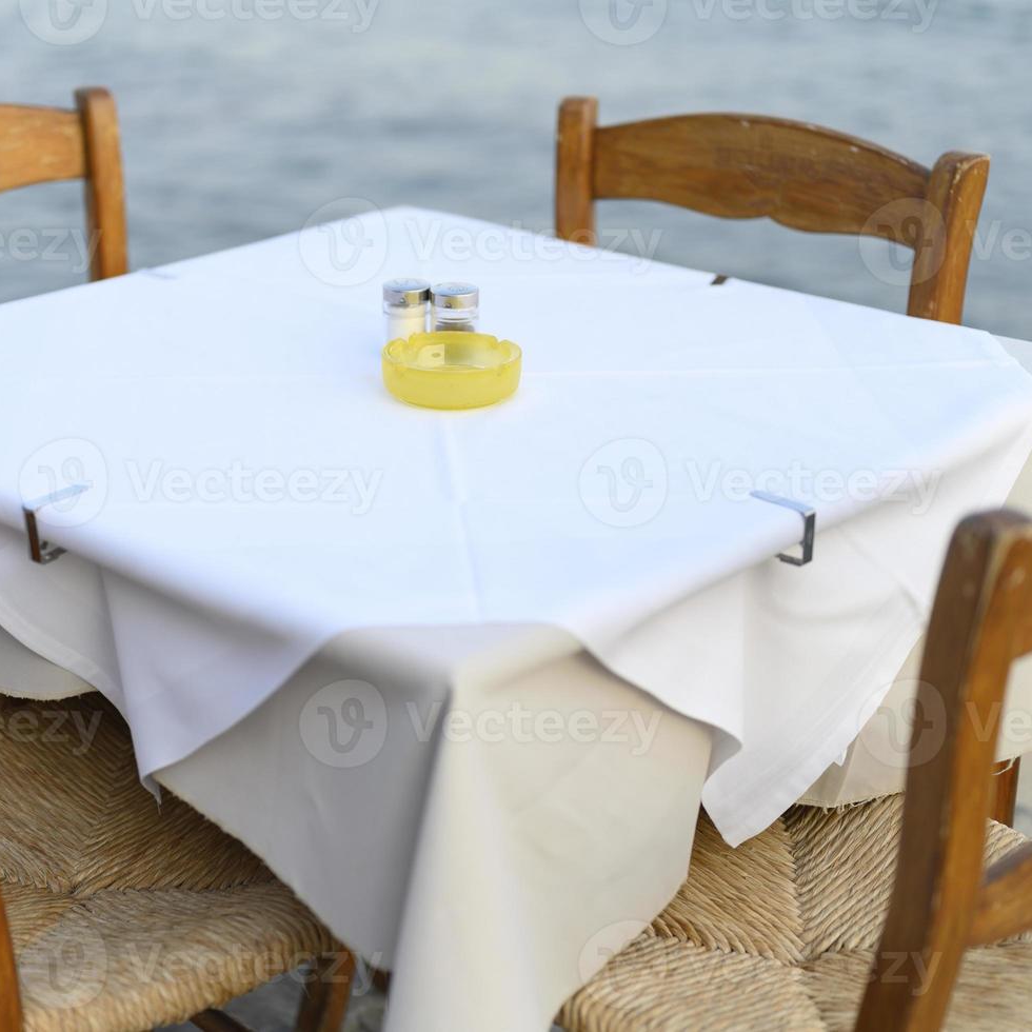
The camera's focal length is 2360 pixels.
the camera and the woven straw seat located at 59,884 less than 1 m apart? (yes/no)
No
What is the direct line distance between the woven straw seat located at 59,884 and the yellow glass ashtray located at 452,370 (m)? No need to be exact. Answer in a sentence.
The estimated distance from the yellow glass ashtray located at 452,370 to the woven straw seat located at 59,884 is 0.5 m.
Find the real distance, not the image one, between the outdoor dining table located at 475,567 and the spot at pixel 568,695. (in m) No need to be exact. Answer in a sentence.
The straight-line distance between the outdoor dining table located at 475,567 and the spot at pixel 568,695 is 0.1 m.
